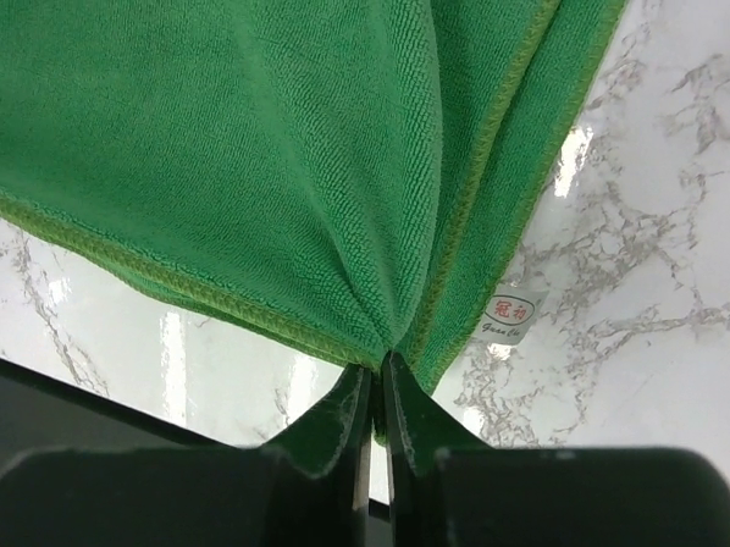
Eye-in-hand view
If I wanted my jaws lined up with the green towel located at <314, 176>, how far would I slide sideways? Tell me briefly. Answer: About 2.1 centimeters left, I think.
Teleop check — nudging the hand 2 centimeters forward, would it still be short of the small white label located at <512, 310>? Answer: yep
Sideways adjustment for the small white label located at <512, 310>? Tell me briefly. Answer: Probably 5.5 centimeters right.
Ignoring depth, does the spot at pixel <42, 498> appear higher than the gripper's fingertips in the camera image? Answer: Nope.
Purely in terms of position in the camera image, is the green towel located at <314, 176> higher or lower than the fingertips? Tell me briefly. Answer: The green towel located at <314, 176> is higher in the camera image.
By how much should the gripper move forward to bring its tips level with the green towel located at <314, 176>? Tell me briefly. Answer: 5.2 centimeters or so.
